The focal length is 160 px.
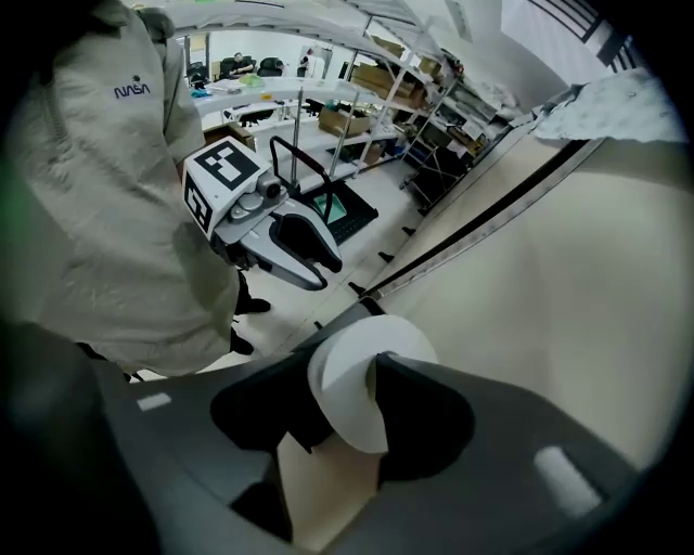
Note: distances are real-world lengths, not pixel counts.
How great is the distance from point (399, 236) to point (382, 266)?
49.3 centimetres

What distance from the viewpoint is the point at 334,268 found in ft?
0.664

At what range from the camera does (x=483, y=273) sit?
9.77 inches

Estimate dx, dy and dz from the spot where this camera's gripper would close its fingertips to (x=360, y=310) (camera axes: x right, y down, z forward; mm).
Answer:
(28, -6, 104)

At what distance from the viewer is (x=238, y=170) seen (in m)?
0.127

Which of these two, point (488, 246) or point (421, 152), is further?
point (421, 152)

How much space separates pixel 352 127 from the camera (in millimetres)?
1143

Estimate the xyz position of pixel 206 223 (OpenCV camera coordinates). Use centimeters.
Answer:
(-13.3, -4.9, 12.7)

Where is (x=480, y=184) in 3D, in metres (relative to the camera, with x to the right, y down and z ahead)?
(0.780, -0.515, 0.704)

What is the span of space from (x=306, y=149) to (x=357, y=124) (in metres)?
0.583

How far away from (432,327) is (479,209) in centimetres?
54.8

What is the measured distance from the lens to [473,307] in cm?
19.0

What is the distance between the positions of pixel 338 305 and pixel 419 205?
6.310 ft

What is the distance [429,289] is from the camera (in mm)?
432

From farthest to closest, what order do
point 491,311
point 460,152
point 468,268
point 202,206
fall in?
point 460,152, point 468,268, point 491,311, point 202,206

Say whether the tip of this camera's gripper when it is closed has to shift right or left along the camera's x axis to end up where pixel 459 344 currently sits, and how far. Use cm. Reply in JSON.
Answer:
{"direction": "right", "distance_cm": 13.3}

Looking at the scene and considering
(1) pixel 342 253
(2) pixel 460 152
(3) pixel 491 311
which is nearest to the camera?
(3) pixel 491 311

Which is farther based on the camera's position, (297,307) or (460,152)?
(460,152)

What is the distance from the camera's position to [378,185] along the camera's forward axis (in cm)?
205.9

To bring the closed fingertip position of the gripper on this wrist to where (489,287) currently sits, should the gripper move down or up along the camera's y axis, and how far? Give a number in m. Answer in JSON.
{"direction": "up", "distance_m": 0.034}

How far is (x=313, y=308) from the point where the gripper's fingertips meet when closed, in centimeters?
115.4

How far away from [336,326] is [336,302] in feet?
3.619

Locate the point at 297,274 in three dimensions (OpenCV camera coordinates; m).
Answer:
(-0.046, 0.000, 0.157)

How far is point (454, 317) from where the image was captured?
0.681 ft

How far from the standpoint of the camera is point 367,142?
152.5cm

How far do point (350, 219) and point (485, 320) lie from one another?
1520 mm

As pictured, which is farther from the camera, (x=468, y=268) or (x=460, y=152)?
(x=460, y=152)
